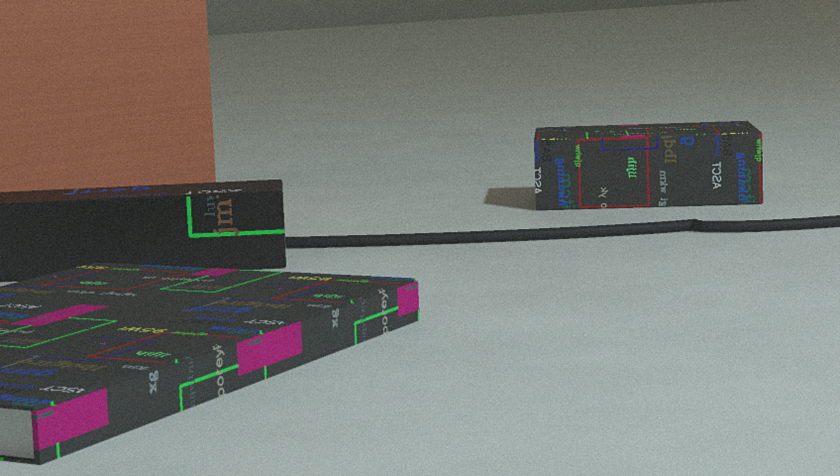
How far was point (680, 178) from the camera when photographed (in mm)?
998

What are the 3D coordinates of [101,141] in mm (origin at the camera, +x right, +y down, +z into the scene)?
(-179, -54, 1055)

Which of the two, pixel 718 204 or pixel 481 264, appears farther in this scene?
pixel 718 204

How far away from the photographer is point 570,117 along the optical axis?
1613 mm

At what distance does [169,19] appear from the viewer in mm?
1090

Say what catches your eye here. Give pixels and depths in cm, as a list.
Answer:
- book (165,343): 59.5 cm

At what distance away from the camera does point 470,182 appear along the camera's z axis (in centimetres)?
115.0

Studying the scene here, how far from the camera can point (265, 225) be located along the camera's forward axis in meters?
0.838

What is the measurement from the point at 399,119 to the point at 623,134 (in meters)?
0.672

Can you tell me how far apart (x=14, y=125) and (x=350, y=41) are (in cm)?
264.4

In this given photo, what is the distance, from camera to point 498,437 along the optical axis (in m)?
0.524

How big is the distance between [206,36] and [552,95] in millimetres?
822

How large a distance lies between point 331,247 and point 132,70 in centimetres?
23.1

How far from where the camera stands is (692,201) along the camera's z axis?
3.278 ft

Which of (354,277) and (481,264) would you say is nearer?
(354,277)

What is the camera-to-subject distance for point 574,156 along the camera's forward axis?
1.000 meters

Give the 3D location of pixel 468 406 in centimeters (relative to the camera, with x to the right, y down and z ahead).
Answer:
(1.4, 5.0, 56.4)

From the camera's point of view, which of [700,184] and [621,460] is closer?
[621,460]
